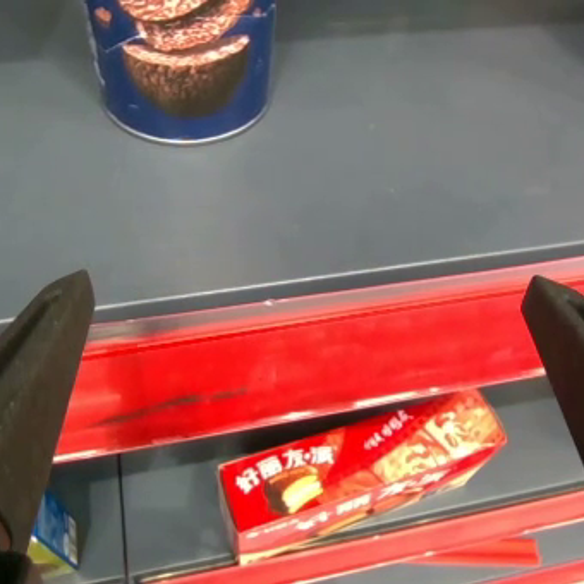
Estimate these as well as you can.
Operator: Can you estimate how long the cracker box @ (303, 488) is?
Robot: 9.0 in
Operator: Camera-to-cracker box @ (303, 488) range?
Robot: 16.9 in
